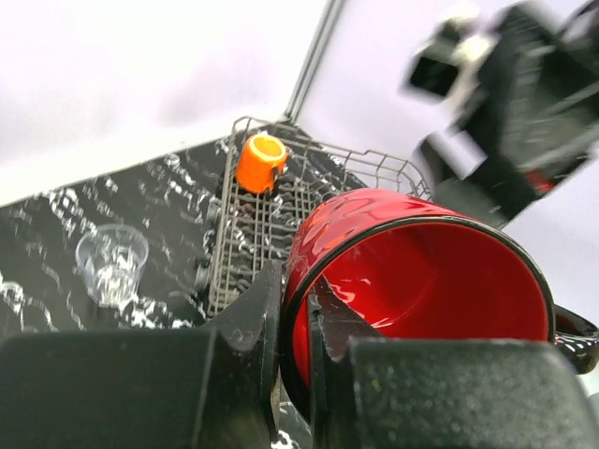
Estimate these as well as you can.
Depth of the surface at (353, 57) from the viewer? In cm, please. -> 86.1 centimeters.
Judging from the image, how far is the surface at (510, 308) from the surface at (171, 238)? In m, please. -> 0.558 meters.
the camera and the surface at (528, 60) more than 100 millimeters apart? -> Yes.
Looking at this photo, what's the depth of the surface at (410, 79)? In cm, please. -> 31.0 centimeters.
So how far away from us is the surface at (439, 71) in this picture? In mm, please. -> 299 millimeters.
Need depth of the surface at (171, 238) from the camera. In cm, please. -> 61.2 centimeters.
